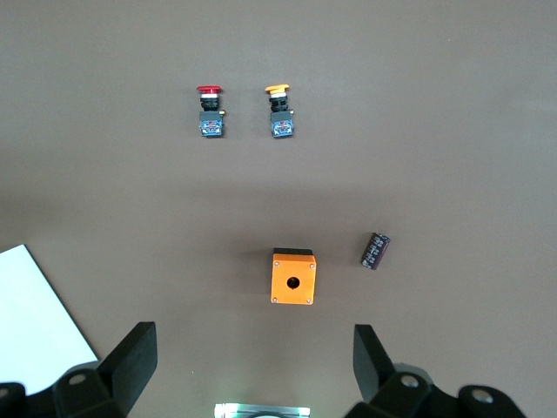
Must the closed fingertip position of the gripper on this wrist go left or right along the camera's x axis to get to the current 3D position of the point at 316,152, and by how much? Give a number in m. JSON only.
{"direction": "right", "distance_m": 0.072}

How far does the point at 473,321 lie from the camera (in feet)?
2.16

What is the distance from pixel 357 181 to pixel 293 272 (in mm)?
192

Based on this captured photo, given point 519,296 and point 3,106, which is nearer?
point 3,106

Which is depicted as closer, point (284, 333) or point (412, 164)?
point (412, 164)

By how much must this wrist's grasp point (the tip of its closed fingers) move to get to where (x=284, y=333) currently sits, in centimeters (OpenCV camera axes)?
(1.8, 18.3, 49.6)

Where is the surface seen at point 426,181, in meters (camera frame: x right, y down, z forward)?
(0.256, -0.051, 0.591)

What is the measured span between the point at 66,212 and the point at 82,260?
9.4 cm

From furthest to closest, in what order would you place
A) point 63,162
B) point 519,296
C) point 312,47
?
point 519,296, point 63,162, point 312,47

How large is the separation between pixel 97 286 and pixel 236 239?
0.28 m

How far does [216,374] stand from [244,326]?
128 millimetres

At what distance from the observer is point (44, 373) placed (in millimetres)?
556

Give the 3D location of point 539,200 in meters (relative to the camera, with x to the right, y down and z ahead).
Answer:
(0.466, -0.017, 0.601)

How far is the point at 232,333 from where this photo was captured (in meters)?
0.66

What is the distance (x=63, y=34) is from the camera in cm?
52.9

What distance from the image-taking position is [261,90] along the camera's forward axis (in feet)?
1.81

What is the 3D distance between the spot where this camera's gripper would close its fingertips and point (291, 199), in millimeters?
440

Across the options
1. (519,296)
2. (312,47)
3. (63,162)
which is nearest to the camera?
(312,47)

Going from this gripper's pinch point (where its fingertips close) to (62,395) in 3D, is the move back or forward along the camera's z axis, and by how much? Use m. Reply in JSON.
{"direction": "back", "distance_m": 0.061}

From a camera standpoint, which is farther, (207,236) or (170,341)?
(170,341)

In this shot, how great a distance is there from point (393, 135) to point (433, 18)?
188 millimetres

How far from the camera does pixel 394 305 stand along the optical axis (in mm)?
648

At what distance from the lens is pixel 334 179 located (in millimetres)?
588

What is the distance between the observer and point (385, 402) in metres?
0.10

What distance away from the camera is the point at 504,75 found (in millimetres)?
550

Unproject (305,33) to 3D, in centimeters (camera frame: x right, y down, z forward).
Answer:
(3.9, -28.1, 53.2)

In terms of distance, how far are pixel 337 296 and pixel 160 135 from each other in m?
0.43
